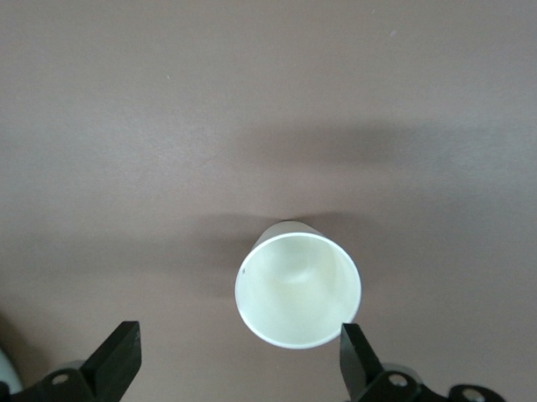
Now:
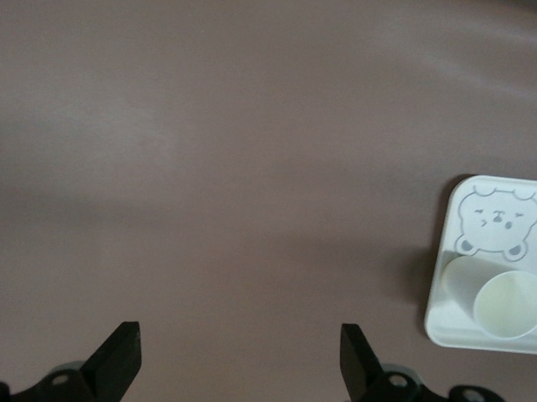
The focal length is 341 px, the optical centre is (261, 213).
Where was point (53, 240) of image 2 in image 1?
[204, 342]
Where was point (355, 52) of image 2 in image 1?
out of view
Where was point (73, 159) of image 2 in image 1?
[223, 235]
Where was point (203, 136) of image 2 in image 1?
[400, 180]
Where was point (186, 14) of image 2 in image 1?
[368, 13]
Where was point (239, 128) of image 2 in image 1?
[451, 162]
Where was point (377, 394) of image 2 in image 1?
on the gripper
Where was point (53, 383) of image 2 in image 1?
on the gripper
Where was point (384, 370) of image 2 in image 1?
on the gripper
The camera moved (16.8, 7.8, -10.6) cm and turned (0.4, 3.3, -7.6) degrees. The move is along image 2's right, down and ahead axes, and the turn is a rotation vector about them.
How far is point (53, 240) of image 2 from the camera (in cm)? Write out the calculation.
Same point in image 1: (204, 342)
Lens distortion: small
Corrected for the turn = (204, 342) rotated by (-0.4, -3.3, 7.6) degrees = (166, 336)
Parallax in x = 166 − 53 = 113 px
Pixels from centre = 166 − 261 = -95 px
Depth = (focal length × move right − pixels from centre × move ahead) / parallax = (341 × 16.8 − (-95) × (-10.6)) / 113 = (5728.8 − 1007) / 113 = 4721.8 / 113 = 41.8 cm
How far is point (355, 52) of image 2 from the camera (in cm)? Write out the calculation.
Same point in image 1: out of view, so can't triangulate
Estimated depth ≈ 38.0 cm
